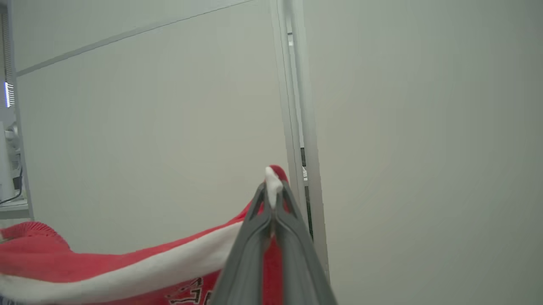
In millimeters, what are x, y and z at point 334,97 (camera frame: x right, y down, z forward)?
(151, -172, 500)

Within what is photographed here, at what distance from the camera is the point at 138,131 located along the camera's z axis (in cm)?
64.1

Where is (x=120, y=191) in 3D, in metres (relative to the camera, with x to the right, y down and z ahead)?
(-0.491, 0.072, 0.673)

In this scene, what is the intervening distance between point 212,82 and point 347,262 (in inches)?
23.13

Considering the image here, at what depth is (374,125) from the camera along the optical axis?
48.0 cm

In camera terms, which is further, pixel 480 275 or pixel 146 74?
pixel 146 74

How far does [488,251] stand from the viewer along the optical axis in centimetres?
42.2

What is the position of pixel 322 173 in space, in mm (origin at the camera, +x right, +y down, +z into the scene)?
(125, 11, 522)

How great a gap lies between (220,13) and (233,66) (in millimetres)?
134

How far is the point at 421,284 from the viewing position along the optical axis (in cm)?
46.4

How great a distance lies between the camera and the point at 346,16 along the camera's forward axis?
47.5cm

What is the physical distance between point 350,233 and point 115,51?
86.3cm

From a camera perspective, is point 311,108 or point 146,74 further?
point 146,74

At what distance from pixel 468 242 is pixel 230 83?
67.4 centimetres

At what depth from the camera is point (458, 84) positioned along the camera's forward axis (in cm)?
42.5

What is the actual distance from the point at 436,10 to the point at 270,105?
1.350 feet

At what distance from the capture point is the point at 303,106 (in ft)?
1.71

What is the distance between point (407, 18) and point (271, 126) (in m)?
0.38

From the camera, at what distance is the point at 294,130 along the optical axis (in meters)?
0.53

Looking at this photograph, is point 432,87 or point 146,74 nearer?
point 432,87

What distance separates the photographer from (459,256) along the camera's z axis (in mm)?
440
